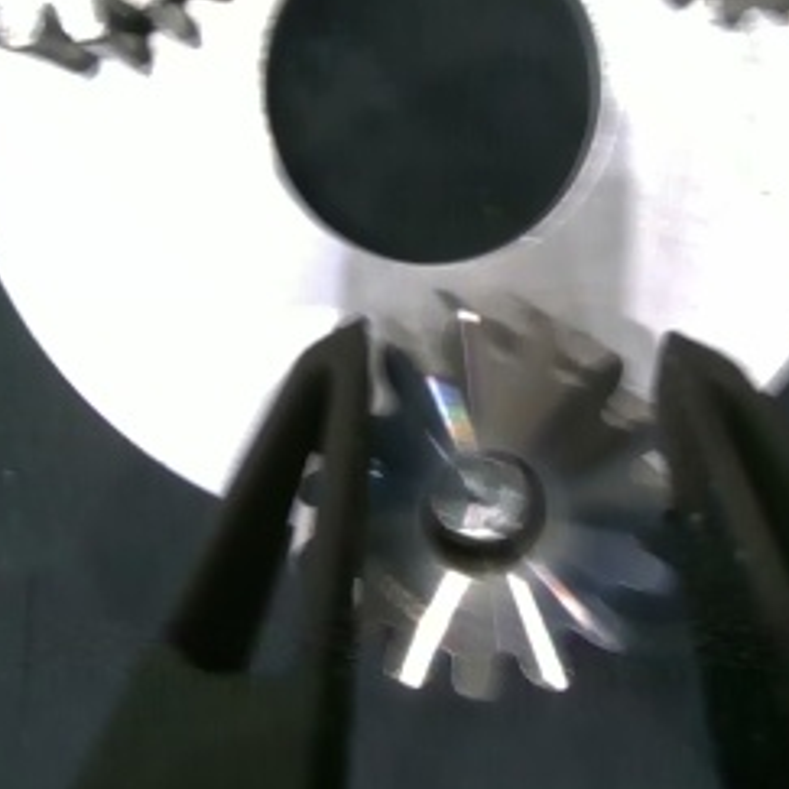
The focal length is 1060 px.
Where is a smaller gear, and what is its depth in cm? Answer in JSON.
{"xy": [521, 478], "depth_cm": 11.6}
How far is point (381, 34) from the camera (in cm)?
15.7
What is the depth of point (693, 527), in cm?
10.5
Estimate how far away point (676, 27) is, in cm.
15.3
